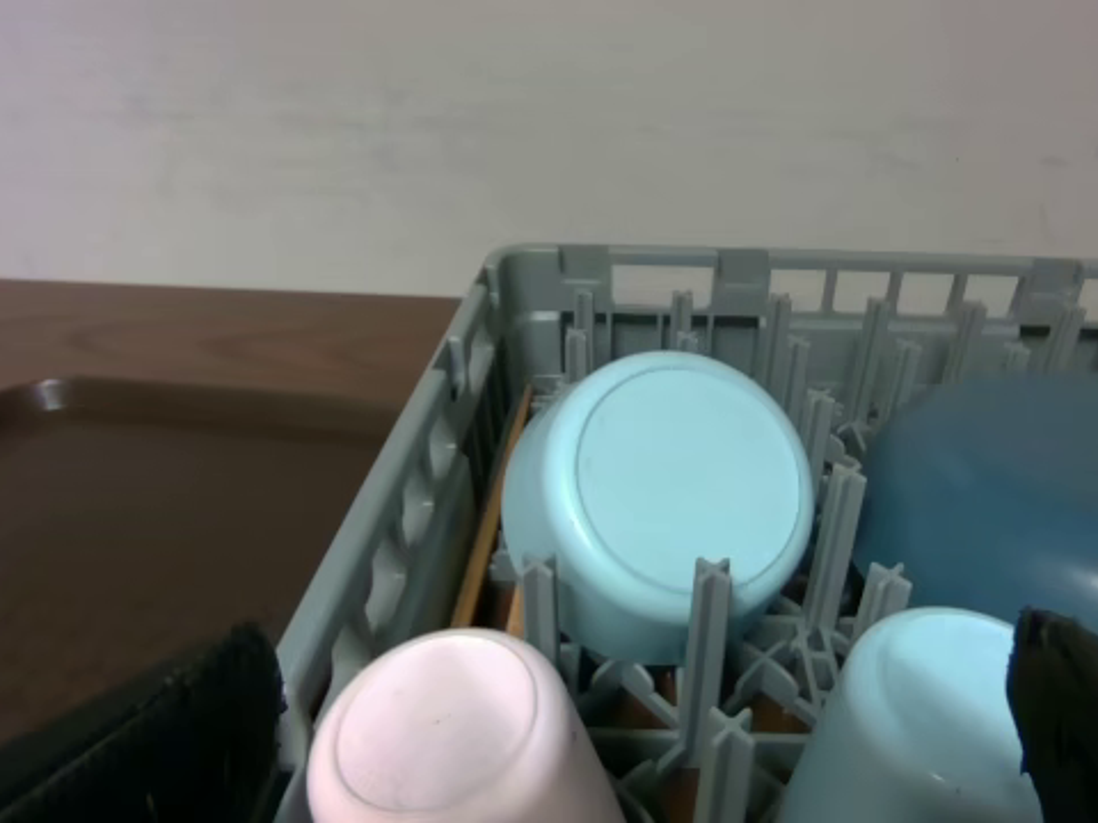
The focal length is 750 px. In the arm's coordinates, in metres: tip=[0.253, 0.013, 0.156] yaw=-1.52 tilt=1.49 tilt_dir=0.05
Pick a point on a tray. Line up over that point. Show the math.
Tray: at (122, 506)
Spot straight below the gripper: below the picture
Error right in the picture ≈ -0.260 m
Error up in the picture ≈ 0.238 m
Picture right, in the arm's axes = (cos(yaw), sin(yaw)) = (cos(-1.52), sin(-1.52)) = (0.051, -0.999)
Picture up, in the arm's axes = (-sin(yaw), cos(yaw)) = (0.999, 0.051)
Move = error right × picture right + error up × picture up = -0.260 × (0.051, -0.999) + 0.238 × (0.999, 0.051) = (0.225, 0.272) m
Target = tip + move = (0.253, 0.013) + (0.225, 0.272) = (0.478, 0.285) m
Distance to move = √(0.225² + 0.272²) = 0.353 m
Lined up before moving (within 0.02 m)? 0.353 ≥ 0.02, so no
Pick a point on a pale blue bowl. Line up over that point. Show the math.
Pale blue bowl: at (657, 472)
Spot straight below the gripper: below the picture
Error right in the picture ≈ 0.009 m
Error up in the picture ≈ 0.144 m
Picture right, in the arm's axes = (cos(yaw), sin(yaw)) = (cos(-1.52), sin(-1.52)) = (0.051, -0.999)
Picture up, in the arm's axes = (-sin(yaw), cos(yaw)) = (0.999, 0.051)
Move = error right × picture right + error up × picture up = 0.009 × (0.051, -0.999) + 0.144 × (0.999, 0.051) = (0.144, -0.002) m
Target = tip + move = (0.253, 0.013) + (0.144, -0.002) = (0.397, 0.011) m
Distance to move = √(0.144² + (-0.002)²) = 0.144 m
Lined up before moving (within 0.02 m)? 0.144 ≥ 0.02, so no
